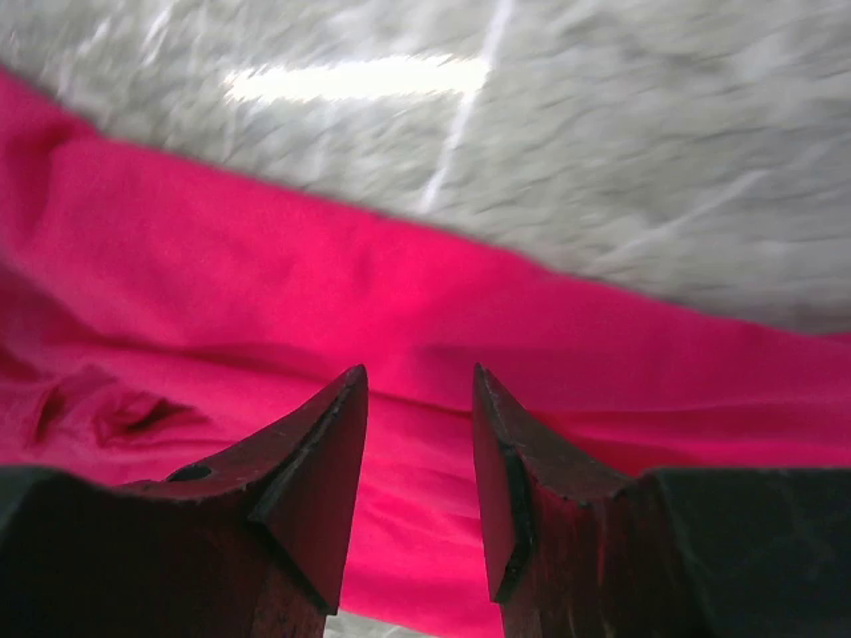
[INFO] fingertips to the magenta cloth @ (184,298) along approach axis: 45 mm
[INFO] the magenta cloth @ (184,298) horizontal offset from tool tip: 87 mm left
